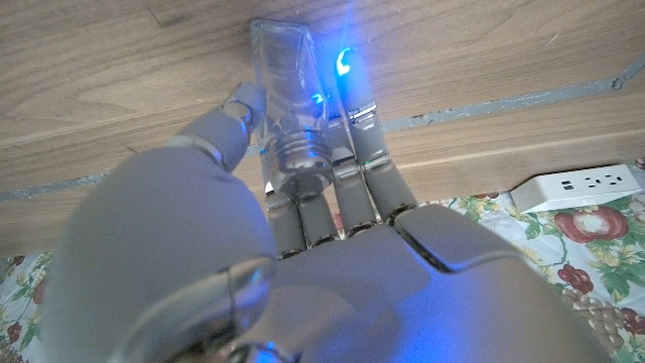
<question>Which object lies further away from the lens, the white power strip at [579, 187] or the counter at [121, 71]? Tell me briefly.</question>
<answer>That's the white power strip.</answer>
<question>Find the depth of the spot at [81, 18]. Tell me briefly.</question>
<answer>The spot at [81, 18] sits about 13.4cm away.</answer>
<question>Estimate the distance between the camera and the spot at [357, 15]. Tell me briefly.</question>
<answer>The depth is 14.4cm.</answer>
<question>The spot at [484, 206] or the spot at [479, 160], farther from camera? Tell me briefly.</question>
<answer>The spot at [484, 206] lies farther out.</answer>
<question>Out of the spot at [200, 102] and the spot at [70, 184], which one is the farther away? Tell me briefly.</question>
<answer>The spot at [70, 184] is the more distant one.</answer>
<question>For this image, determine the depth of the spot at [459, 128]. Tell me briefly.</question>
<answer>Somewhere near 25.7cm.</answer>
